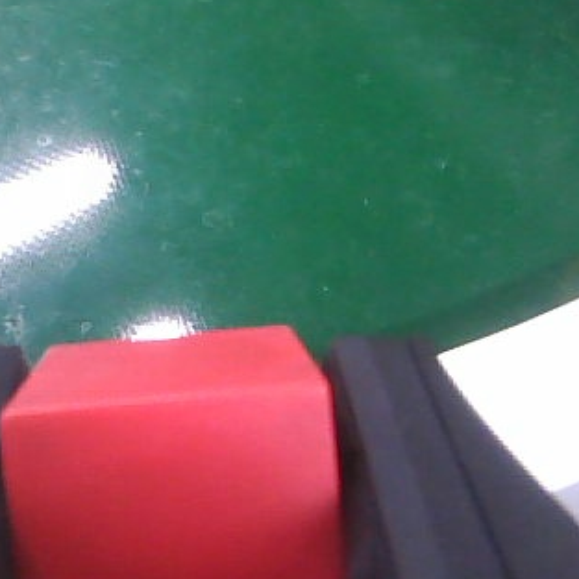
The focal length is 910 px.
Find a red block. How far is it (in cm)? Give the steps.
Pixel: (171, 467)
Opposite edges: (12, 512), (336, 489)
Size in pixels = √((336 - 12)² + (512 - 489)²) = 325 px
Physical size ≈ 3.3 cm
Depth = focal length × physical size / size in pixels = 910 × 3.3 / 325 = 9.2 cm
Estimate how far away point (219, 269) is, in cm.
41.0
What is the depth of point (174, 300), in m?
0.401
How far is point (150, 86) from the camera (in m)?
0.477
